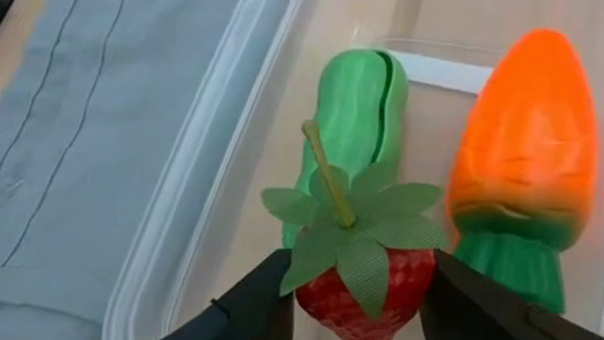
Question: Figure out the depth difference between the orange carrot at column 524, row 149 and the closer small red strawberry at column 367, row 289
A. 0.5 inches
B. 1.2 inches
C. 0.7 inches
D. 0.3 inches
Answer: B

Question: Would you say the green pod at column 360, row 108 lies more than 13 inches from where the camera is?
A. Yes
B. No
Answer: B

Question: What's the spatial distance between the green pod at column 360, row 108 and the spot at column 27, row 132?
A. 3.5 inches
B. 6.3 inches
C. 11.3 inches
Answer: B

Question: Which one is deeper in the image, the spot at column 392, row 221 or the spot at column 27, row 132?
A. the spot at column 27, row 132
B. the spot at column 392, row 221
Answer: A

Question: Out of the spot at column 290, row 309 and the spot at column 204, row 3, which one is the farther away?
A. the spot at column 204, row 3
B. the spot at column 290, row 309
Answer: A

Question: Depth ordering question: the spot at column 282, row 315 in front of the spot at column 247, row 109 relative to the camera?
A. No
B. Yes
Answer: B

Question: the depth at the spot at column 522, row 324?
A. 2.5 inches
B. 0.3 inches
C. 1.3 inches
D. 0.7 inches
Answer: A

